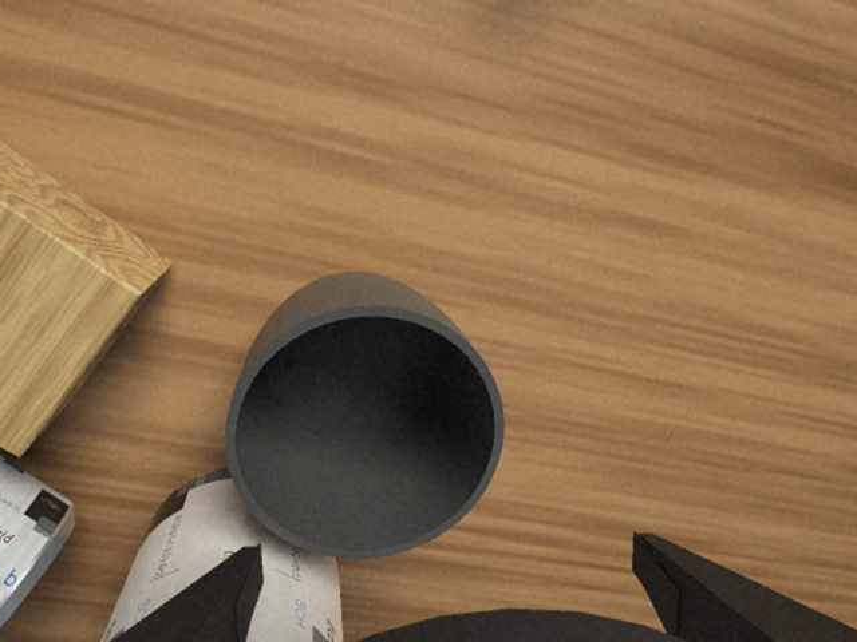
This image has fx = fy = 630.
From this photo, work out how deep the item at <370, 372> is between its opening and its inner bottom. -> Roughly 5 cm
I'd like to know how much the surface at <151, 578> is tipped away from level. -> Roughly 90°
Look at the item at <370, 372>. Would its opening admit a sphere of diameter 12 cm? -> No
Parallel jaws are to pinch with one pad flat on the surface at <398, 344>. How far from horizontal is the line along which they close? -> Roughly 90°
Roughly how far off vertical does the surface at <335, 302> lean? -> Roughly 0°
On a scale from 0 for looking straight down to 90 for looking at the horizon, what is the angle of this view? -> Roughly 20°
